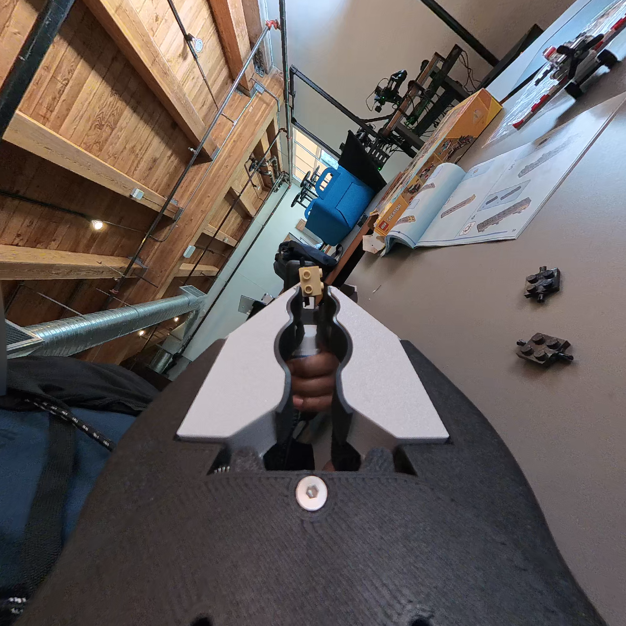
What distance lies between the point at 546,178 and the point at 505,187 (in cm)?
5.0

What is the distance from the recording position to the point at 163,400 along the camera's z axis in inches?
2.83

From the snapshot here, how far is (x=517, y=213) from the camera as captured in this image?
8.81 inches

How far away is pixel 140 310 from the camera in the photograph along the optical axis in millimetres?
4097

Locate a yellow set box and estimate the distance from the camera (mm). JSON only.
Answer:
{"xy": [440, 149], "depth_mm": 460}

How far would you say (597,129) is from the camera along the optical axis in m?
0.198

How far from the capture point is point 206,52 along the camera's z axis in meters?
3.487

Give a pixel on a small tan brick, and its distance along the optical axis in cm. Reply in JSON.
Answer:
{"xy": [311, 283], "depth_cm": 14.6}

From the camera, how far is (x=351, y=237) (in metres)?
1.341

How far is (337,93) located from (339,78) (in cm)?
22.6

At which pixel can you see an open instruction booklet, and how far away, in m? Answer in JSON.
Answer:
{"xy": [474, 210], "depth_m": 0.300}

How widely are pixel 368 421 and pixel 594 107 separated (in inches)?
12.87

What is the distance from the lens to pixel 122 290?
4.695 meters

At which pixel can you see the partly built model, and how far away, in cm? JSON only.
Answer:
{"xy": [575, 57], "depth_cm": 21.8}

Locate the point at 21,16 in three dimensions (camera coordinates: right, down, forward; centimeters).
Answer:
(-203.0, -206.4, 182.8)

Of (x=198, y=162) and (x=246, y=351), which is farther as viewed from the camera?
(x=198, y=162)

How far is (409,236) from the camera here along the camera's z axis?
1.273ft

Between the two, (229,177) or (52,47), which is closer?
(52,47)

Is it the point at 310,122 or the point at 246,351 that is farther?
the point at 310,122

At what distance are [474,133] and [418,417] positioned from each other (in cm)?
55.6

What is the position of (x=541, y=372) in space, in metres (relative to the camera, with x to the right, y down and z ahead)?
(0.115, 0.030, 0.132)
